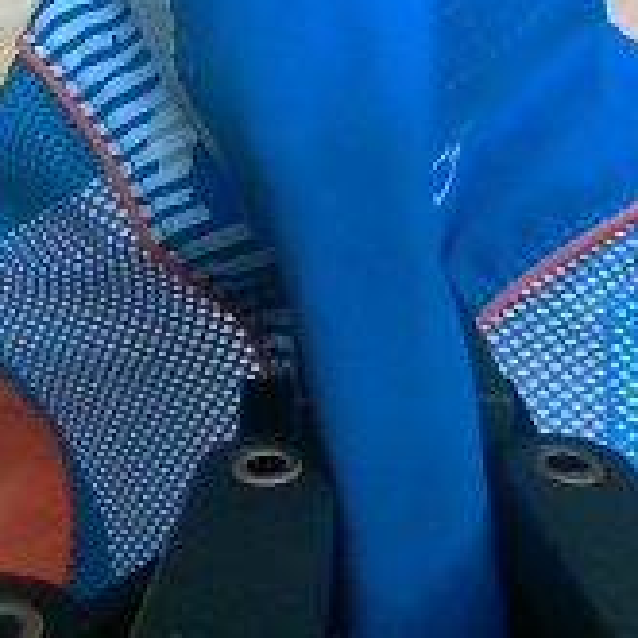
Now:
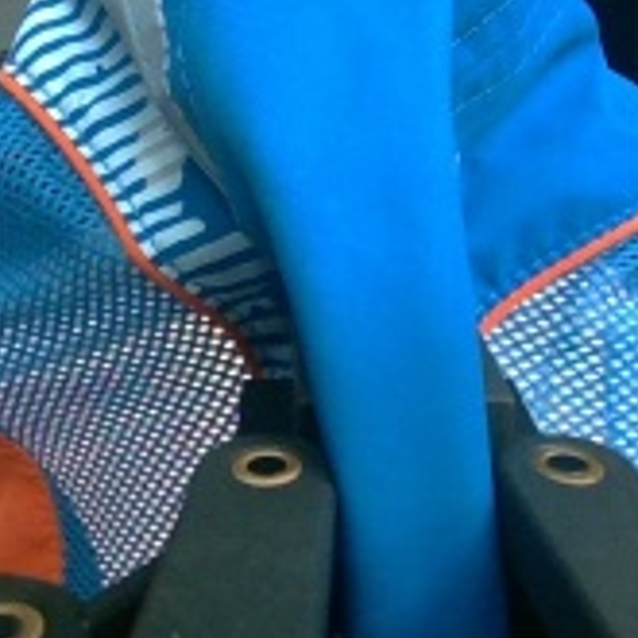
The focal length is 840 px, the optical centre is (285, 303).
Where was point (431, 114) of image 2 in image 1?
moved
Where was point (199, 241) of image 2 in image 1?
moved
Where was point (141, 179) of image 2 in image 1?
moved
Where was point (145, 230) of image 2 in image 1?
moved
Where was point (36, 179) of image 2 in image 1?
moved
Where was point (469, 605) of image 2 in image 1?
moved
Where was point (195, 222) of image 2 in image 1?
moved
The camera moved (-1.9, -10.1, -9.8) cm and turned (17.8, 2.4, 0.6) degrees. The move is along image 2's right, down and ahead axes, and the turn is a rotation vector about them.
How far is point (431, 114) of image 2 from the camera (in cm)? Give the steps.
Match in image 1: it moved, so can't triangulate
Estimated depth ≈ 8.6 cm
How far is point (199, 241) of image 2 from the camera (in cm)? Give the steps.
Match in image 1: it moved, so can't triangulate
Estimated depth ≈ 10.0 cm
